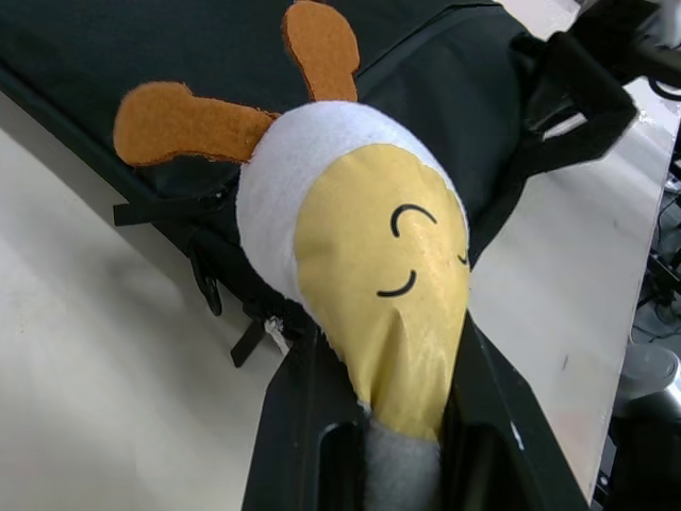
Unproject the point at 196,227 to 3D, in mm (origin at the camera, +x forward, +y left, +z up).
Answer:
(155, 53, 10)

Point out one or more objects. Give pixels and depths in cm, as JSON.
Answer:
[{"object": "plush duck charm", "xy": [367, 276], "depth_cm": 6.2}]

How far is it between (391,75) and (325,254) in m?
0.18

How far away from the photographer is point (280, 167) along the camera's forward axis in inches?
3.02

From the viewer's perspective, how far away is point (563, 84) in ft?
0.82

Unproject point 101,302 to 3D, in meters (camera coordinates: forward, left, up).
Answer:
(0.150, 0.085, -0.017)

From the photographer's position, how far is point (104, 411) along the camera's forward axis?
5.19 inches

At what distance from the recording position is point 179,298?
160 mm

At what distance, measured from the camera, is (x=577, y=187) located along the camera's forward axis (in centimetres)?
30.6

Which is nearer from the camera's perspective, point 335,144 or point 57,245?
point 335,144

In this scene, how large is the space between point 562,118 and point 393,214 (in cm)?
25.1

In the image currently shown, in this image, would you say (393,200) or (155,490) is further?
(155,490)

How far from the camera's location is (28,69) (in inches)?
6.42

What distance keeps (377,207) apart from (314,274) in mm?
14

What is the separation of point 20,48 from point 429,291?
0.634ft

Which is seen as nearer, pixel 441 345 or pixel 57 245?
pixel 441 345

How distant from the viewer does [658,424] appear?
39.7 cm

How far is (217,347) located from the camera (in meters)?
0.15
